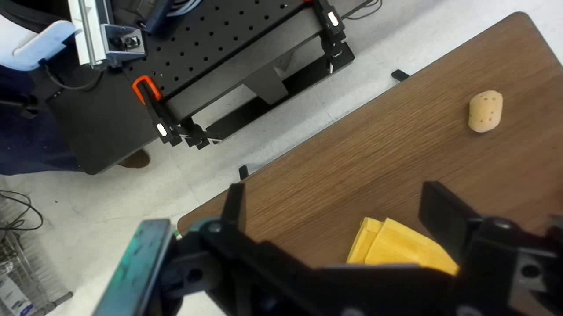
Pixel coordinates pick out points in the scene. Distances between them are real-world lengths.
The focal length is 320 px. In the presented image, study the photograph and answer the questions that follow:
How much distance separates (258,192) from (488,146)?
35.6cm

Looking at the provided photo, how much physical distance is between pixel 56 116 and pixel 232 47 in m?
0.299

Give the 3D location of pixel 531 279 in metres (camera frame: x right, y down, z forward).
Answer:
(0.079, 0.038, 0.102)

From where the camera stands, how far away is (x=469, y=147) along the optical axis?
0.482m

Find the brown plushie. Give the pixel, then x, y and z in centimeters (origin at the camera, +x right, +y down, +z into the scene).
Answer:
[485,111], at (28.3, -6.6, 44.9)

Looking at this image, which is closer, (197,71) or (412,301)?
(412,301)

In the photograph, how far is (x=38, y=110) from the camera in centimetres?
51.2

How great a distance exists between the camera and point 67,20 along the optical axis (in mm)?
455

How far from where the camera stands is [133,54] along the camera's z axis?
0.458 meters

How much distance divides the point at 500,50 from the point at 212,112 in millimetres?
923

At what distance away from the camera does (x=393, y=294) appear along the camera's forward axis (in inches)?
3.19

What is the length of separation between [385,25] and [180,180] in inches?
38.39

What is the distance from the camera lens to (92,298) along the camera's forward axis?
1380 mm

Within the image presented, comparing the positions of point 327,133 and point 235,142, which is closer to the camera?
point 327,133

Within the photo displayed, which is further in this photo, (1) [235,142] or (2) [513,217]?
(1) [235,142]

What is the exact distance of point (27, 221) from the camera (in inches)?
54.47

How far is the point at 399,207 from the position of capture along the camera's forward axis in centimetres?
50.0

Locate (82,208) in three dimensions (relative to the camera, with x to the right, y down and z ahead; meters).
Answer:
(-0.835, 0.207, 1.356)
